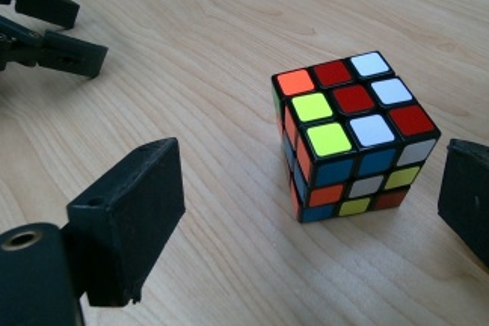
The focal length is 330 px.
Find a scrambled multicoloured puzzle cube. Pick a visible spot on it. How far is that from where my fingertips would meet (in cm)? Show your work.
Where the fingertips would meet: pixel (310, 163), depth ~ 11.2 cm
Scrambled multicoloured puzzle cube: pixel (361, 133), depth ~ 13.1 cm
Ahead = object depth - fingertip depth = 13.1 - 11.2 = 1.9 cm
Right of the fingertips ~ 2.2 cm
Down from the fingertips ~ -1.1 cm
Total distance = sqrt(ahead**2 + right**2 + down**2) = sqrt(1.9**2 + 2.2**2 + (-1.1)**2) = 3.1 cm
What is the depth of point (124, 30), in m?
0.284
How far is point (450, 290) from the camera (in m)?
0.147
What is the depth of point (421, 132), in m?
0.131
